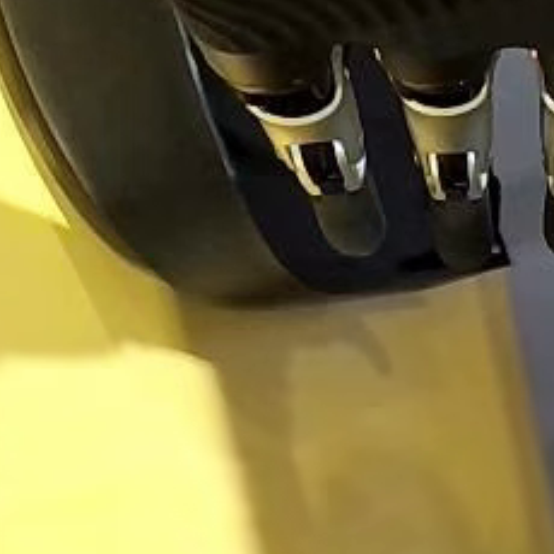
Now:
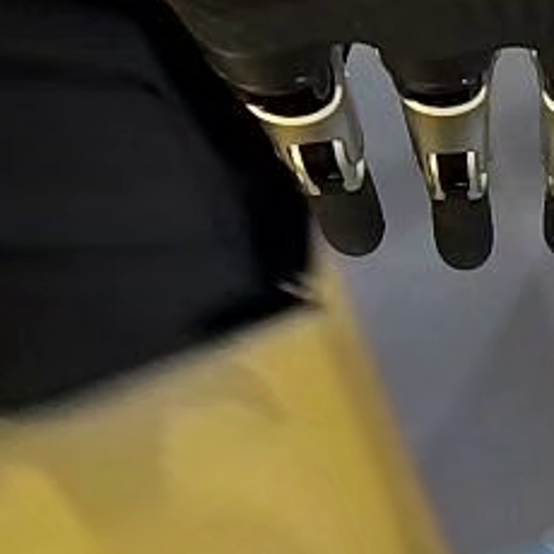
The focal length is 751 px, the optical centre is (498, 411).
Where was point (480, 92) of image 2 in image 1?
on the gripper
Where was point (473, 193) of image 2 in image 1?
on the gripper
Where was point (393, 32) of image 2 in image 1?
on the gripper
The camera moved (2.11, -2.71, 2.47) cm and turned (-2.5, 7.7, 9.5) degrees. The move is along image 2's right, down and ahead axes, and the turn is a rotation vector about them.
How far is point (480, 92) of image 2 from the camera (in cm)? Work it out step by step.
Match in image 1: it moves with the camera, so can't triangulate
Estimated depth ≈ 14.6 cm
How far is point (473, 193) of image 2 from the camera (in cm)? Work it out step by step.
Match in image 1: it moves with the camera, so can't triangulate
Estimated depth ≈ 17.1 cm
